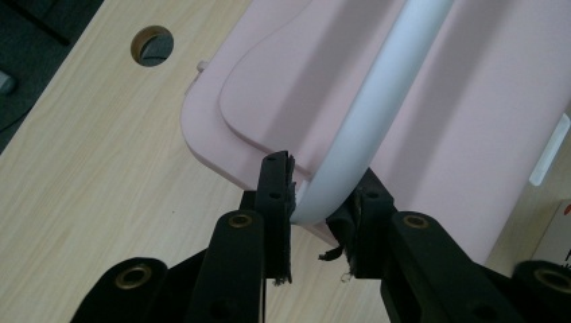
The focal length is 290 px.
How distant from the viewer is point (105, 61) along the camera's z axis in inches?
12.65

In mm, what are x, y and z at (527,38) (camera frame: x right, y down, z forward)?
(96, -49, 116)

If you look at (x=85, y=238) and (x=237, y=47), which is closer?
(x=237, y=47)

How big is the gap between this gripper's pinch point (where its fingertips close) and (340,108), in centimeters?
3.1

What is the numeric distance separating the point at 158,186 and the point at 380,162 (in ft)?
0.801

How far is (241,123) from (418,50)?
7.1cm

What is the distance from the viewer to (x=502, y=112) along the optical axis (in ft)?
0.358

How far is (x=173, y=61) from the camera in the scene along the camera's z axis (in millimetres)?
313

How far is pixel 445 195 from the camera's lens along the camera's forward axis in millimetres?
102

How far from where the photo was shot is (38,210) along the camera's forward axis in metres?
0.297

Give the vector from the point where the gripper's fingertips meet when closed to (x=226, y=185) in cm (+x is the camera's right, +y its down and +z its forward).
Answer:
(-6.6, 1.5, 17.0)

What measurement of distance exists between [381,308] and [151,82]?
12.44 inches

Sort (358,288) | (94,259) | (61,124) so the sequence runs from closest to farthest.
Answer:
(358,288), (94,259), (61,124)

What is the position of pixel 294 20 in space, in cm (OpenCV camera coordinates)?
(0.4, -6.5, 13.5)

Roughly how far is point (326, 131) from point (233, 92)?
43 millimetres

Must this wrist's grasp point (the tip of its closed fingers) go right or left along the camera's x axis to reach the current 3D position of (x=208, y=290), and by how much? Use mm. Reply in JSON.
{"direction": "left", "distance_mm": 23}

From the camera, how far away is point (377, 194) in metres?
0.082

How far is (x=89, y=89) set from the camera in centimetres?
31.7

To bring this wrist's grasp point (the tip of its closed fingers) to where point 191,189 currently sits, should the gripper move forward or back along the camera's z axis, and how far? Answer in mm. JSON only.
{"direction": "forward", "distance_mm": 173}

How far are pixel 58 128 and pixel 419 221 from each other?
0.370 m

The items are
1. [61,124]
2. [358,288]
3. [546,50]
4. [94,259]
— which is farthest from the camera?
[61,124]

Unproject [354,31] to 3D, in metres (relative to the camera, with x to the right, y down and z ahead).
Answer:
(0.031, -0.057, 0.128)

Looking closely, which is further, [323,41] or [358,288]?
[358,288]

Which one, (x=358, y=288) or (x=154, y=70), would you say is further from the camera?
(x=154, y=70)

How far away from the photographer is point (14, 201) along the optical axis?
0.988 feet

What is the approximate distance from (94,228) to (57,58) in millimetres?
1117

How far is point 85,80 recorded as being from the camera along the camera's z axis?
12.59 inches
